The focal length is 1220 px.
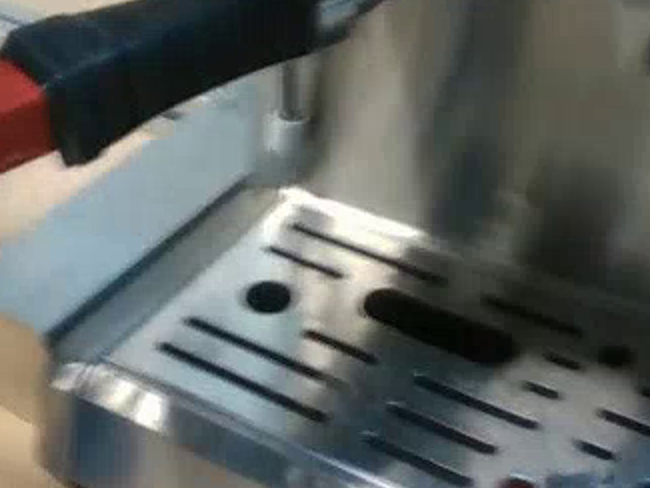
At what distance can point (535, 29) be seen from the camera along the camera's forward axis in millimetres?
386

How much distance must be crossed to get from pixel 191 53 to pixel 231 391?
128mm

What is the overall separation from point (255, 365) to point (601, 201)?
0.122 m

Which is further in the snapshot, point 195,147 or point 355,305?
point 195,147

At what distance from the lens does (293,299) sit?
42.5 centimetres

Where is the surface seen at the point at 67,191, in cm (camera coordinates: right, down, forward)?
(-12.2, -2.5, 57.4)

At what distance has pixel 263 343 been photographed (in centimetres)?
40.3

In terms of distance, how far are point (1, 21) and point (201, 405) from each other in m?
0.372

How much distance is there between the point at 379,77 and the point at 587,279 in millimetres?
98

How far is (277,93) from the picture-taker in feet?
1.474

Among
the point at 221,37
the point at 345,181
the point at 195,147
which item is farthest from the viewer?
the point at 195,147

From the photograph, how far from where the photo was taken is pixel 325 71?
17.17 inches

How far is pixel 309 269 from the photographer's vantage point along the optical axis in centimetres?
43.6

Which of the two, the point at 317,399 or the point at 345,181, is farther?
the point at 345,181

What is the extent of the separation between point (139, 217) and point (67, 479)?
11.3 centimetres

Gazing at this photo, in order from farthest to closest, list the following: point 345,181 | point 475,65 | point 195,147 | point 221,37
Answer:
point 195,147, point 345,181, point 475,65, point 221,37

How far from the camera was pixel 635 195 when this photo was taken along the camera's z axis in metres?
0.396

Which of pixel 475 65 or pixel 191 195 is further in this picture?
pixel 191 195

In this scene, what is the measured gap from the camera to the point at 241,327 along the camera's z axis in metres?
0.408

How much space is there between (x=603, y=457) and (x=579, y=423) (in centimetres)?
1.4

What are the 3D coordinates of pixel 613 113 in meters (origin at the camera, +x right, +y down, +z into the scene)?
(0.087, -0.039, 0.386)

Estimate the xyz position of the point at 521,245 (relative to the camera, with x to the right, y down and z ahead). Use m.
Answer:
(0.067, 0.001, 0.428)

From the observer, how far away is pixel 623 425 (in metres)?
0.374
